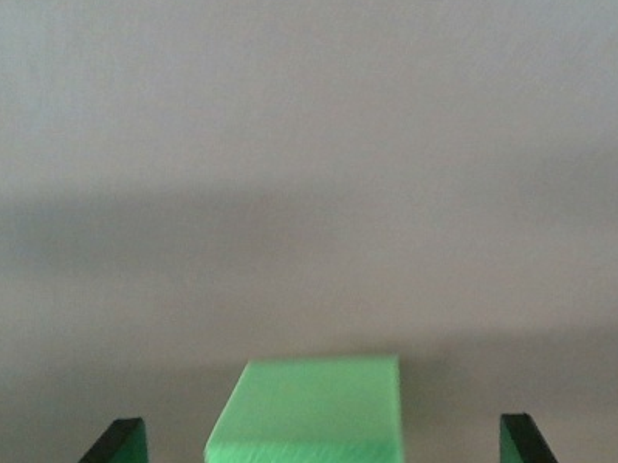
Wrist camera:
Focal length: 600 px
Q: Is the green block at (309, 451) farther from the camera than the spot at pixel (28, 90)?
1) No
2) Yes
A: 1
